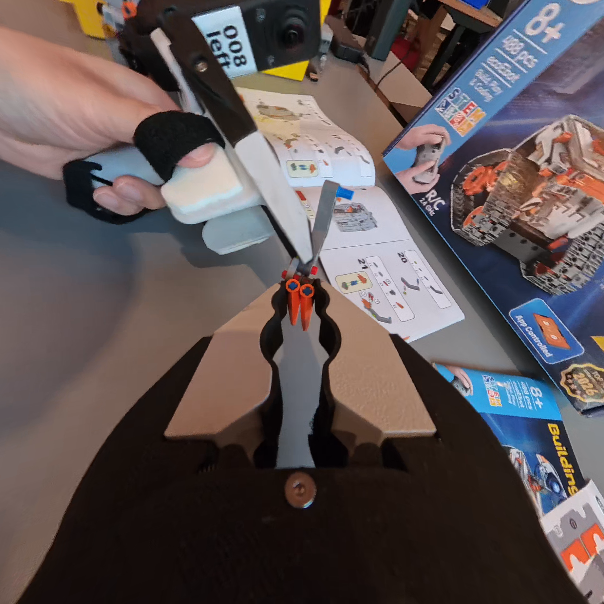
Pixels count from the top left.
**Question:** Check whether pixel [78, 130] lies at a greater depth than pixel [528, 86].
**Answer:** no

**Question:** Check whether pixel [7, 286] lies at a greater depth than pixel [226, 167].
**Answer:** yes

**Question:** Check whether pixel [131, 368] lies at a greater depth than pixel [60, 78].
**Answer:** yes

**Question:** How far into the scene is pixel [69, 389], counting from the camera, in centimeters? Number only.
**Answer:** 14.0

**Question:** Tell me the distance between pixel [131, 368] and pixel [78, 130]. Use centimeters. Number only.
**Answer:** 12.2

